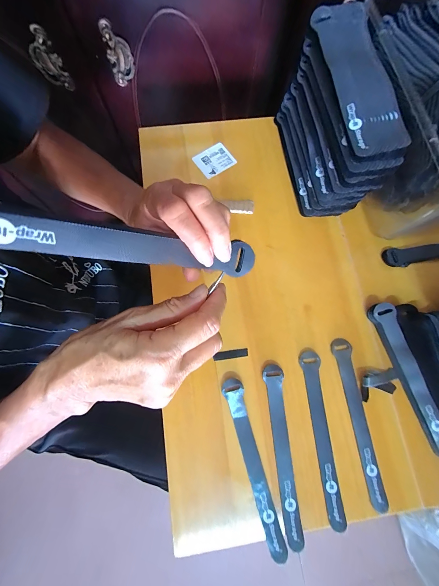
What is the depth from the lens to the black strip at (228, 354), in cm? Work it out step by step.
Edge pixels: (213, 357), (247, 352)
Real size parallel to the image plane ~ 4.7 cm
Size in the image = sqrt((247 - 213)**2 + (357 - 352)**2) = 34 px
Focal length ~ 240 px
Depth = focal length * real size / size in the image = 240 * 4.7 / 34 = 33.2 cm
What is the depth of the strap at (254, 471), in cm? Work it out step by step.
Edge pixels: (229, 378), (279, 564)
Real size parallel to the image plane ~ 23.1 cm
Size in the image = sqrt((279 - 229)**2 + (564 - 378)**2) = 193 px
Depth = focal length * real size / size in the image = 240 * 23.1 / 193 = 28.7 cm
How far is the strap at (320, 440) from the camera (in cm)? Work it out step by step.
Edge pixels: (307, 349), (341, 532)
Real size parallel to the image plane ~ 23.3 cm
Size in the image = sqrt((341 - 307)**2 + (532 - 349)**2) = 186 px
Depth = focal length * real size / size in the image = 240 * 23.3 / 186 = 30.1 cm
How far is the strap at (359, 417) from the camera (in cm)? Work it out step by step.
Edge pixels: (338, 338), (384, 513)
Real size parallel to the image plane ~ 23.1 cm
Size in the image = sqrt((384 - 338)**2 + (513 - 338)**2) = 181 px
Depth = focal length * real size / size in the image = 240 * 23.1 / 181 = 30.6 cm
